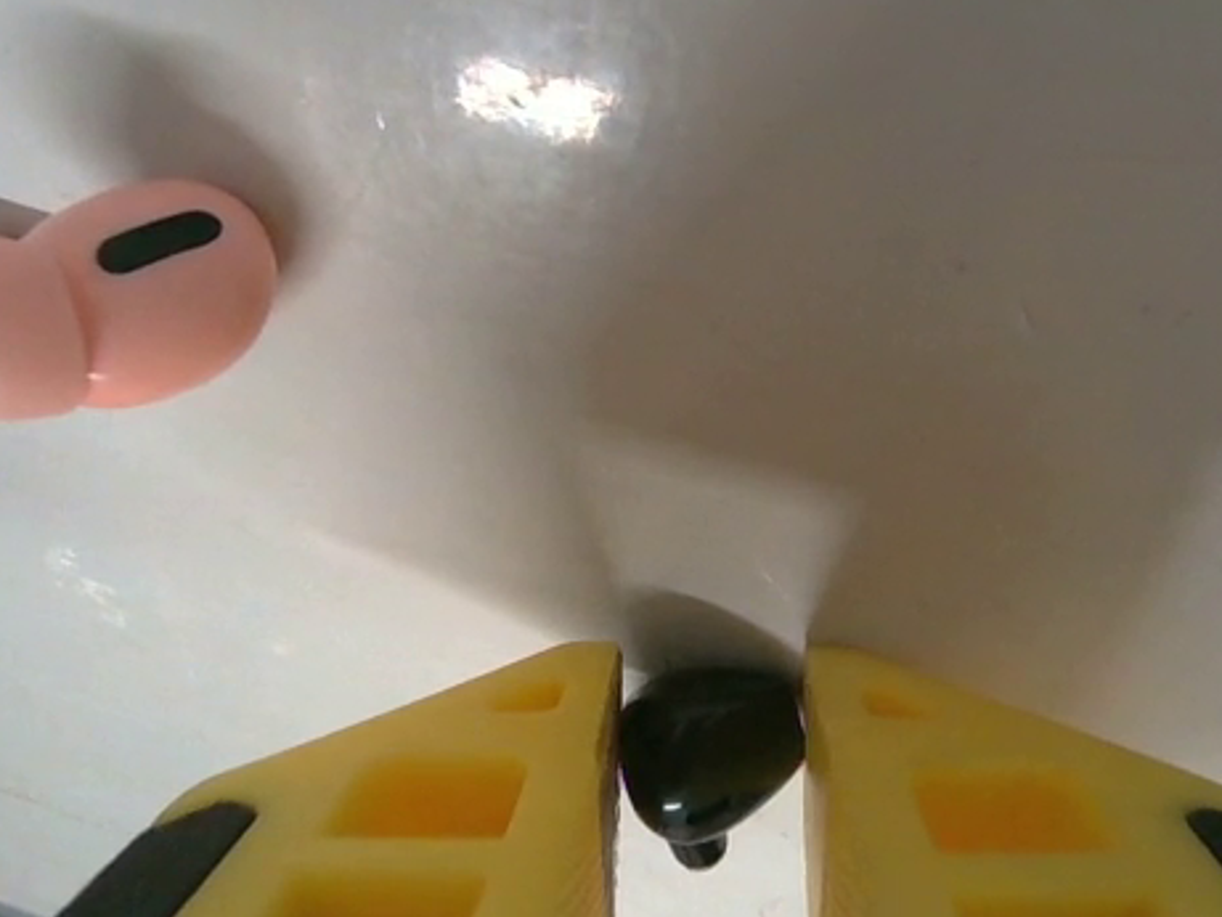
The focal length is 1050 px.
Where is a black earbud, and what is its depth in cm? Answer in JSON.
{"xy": [711, 735], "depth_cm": 8.5}
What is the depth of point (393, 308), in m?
0.078
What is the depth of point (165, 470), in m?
0.099
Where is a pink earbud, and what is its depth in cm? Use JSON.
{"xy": [133, 295], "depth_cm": 6.8}
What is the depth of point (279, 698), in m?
0.120
